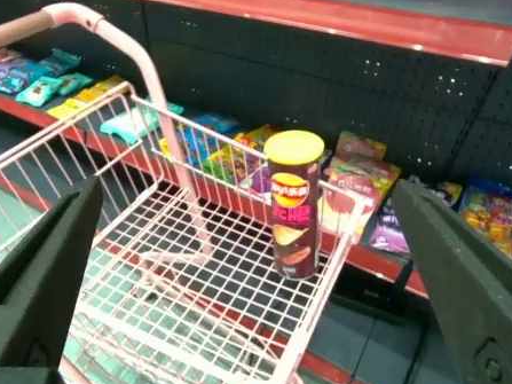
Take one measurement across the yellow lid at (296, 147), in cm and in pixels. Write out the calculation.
Physical size ≈ 6.7 cm
Edges: (264, 147), (323, 147)
Size in the image = 323 - 264 = 59 px
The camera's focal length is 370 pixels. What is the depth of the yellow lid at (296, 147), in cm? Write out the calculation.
Depth = focal length · physical size / size in the image = 370 · 6.7 / 59 = 42.0 cm
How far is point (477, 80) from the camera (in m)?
0.69
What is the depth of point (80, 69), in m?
1.23
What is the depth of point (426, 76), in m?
0.72
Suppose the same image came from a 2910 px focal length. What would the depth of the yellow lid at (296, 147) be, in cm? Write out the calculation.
Depth = focal length · physical size / size in the image = 2910 · 6.7 / 59 = 330.5 cm
